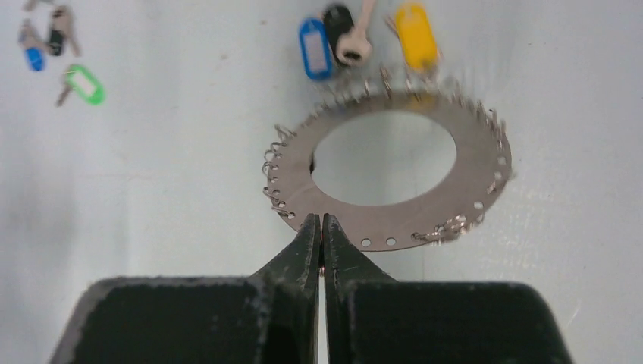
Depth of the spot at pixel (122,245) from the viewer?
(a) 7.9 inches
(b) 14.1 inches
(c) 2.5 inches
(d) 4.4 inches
(b) 14.1 inches
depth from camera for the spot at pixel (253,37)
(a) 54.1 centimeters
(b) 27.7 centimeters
(b) 27.7 centimeters
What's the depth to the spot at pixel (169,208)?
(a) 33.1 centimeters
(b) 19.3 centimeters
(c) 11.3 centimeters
(a) 33.1 centimeters
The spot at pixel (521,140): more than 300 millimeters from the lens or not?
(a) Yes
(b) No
(b) No
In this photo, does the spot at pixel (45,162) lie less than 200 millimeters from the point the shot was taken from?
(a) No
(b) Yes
(a) No
